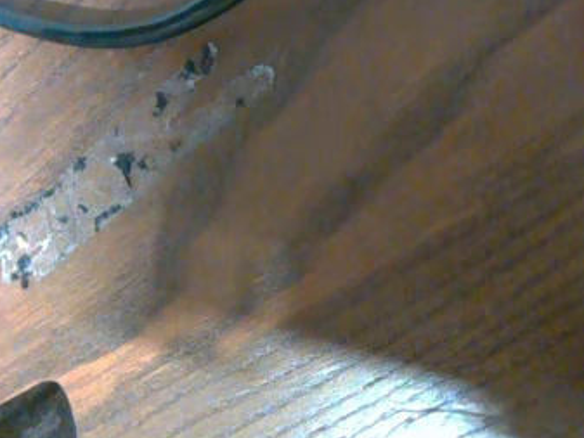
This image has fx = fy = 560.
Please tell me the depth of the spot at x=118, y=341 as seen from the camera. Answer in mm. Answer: 129 millimetres.
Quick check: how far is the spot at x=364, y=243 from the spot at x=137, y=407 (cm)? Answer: 6.6 centimetres.
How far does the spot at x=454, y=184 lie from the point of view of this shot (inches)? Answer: 3.9 inches.
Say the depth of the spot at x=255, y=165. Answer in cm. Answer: 11.3 centimetres.
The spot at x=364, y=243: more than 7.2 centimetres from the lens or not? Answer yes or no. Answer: Yes.
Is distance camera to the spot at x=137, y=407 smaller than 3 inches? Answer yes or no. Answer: No.
